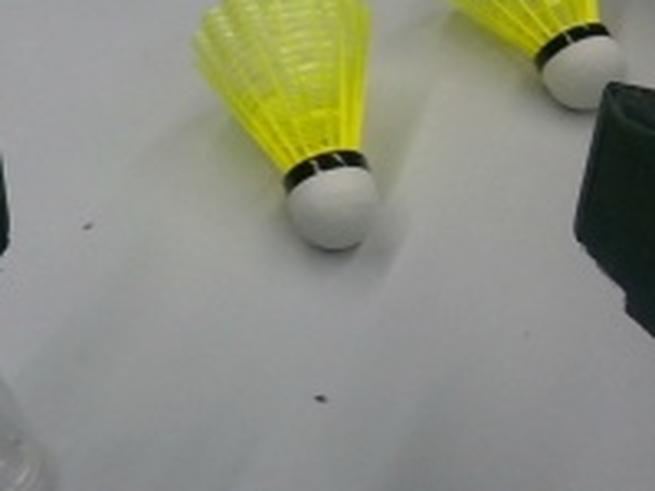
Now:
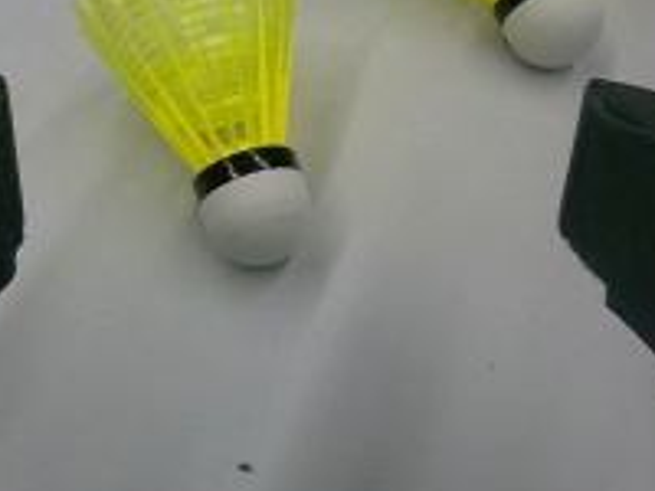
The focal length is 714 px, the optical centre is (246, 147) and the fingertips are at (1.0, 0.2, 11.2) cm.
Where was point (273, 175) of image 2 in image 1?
[349, 171]
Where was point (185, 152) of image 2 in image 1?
[277, 155]
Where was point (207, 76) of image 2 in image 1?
[299, 94]
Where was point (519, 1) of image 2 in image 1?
[555, 51]
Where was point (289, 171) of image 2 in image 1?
[362, 171]
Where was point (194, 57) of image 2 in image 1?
[290, 79]
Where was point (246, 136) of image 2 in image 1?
[327, 142]
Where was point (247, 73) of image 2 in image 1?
[330, 93]
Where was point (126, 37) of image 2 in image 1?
[235, 64]
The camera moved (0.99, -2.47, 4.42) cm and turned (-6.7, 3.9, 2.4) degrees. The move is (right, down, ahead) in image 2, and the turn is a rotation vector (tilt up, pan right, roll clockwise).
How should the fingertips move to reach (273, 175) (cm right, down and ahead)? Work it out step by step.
Match in image 1: (349, 171)
Lens distortion: small
With the camera's turn undone = (349, 171) rotated by (6.7, -3.9, -2.4) degrees = (299, 84)
Disparity in y = 84 - 175 = -91 px
Pixels from centre = 84 - 147 = -63 px
Depth = (focal length * move down - pixels from centre * move ahead) / disparity = (714 * (-2.47) - (-63) * 4.42) / (-91) = (-1763.58 - (-278.46)) / (-91) = -1485.12 / (-91) = 16.3 cm
Right of the camera = (x - centre x) * depth / focal length = (273 - 246) * 16.3 / 714 = 0.6 cm
Down from the camera = (y - centre y) * depth / focal length = (175 - 147) * 16.3 / 714 = 0.6 cm
Offset = (right, down, depth) - fingertips = (0.6, 0.6, 16.3) - (1.0, 0.2, 11.2) = (-0.4, 0.4, 5.1) cm
Is that point where the fingertips would close? no
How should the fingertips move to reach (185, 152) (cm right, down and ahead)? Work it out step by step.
Match in image 1: (277, 155)
Lens distortion: small
With the camera's turn undone = (277, 155) rotated by (6.7, -3.9, -2.4) degrees = (227, 71)
Disparity in y = 71 - 152 = -81 px
Pixels from centre = 71 - 147 = -76 px
Depth = (focal length * move down - pixels from centre * move ahead) / disparity = (714 * (-2.47) - (-76) * 4.42) / (-81) = (-1763.58 - (-335.92)) / (-81) = -1427.66 / (-81) = 17.6 cm
Right of the camera = (x - centre x) * depth / focal length = (185 - 246) * 17.6 / 714 = -1.5 cm
Down from the camera = (y - centre y) * depth / focal length = (152 - 147) * 17.6 / 714 = 0.1 cm
Offset = (right, down, depth) - fingertips = (-1.5, 0.1, 17.6) - (1.0, 0.2, 11.2) = (-2.5, -0.1, 6.4) cm
Is that point where the fingertips would close? no
